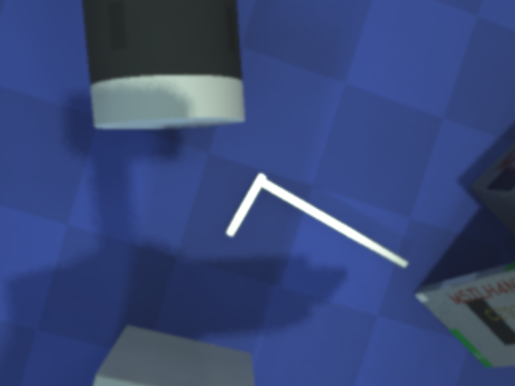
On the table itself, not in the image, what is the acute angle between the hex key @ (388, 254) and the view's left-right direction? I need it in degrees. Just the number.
30

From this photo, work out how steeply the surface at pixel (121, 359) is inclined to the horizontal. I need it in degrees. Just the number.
90

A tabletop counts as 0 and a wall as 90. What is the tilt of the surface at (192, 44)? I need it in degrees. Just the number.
24

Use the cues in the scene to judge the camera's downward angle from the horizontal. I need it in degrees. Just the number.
86

